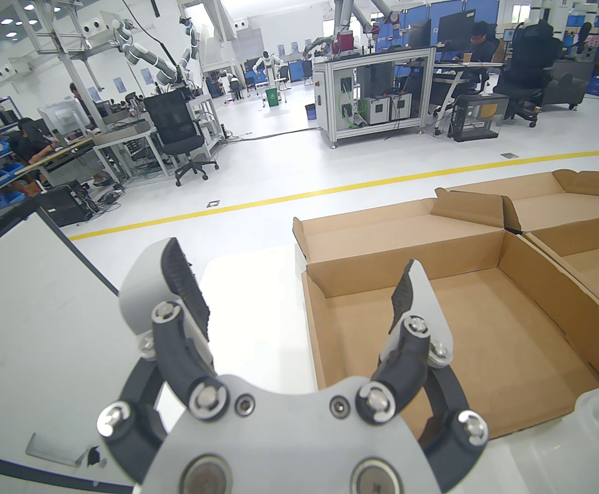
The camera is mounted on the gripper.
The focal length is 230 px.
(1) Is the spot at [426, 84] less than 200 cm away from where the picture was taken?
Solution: no
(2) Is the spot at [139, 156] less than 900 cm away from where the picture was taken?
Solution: yes
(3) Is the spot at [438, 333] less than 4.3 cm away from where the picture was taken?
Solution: no
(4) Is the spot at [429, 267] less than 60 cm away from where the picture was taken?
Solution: yes
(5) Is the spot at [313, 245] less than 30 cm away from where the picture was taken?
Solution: no
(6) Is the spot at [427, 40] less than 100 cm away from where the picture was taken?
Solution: no
